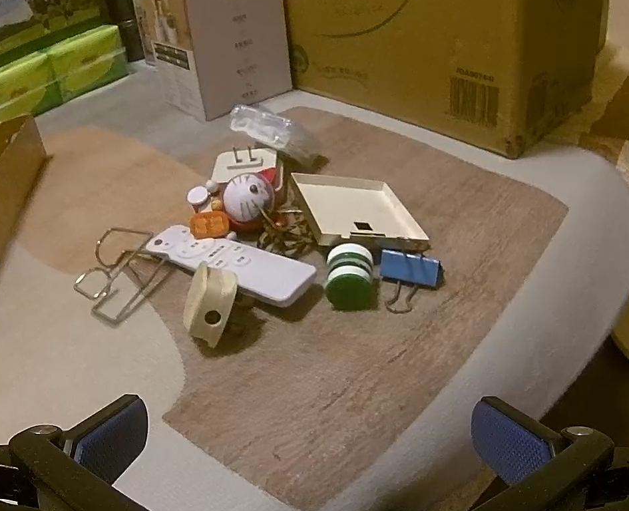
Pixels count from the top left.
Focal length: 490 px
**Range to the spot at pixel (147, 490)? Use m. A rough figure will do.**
0.23 m

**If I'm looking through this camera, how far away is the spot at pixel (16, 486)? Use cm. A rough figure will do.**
7 cm

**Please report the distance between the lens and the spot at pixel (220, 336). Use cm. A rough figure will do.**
29 cm

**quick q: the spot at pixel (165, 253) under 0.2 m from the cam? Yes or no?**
no

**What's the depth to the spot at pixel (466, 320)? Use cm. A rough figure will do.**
30 cm

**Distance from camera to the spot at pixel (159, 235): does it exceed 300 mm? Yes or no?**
yes

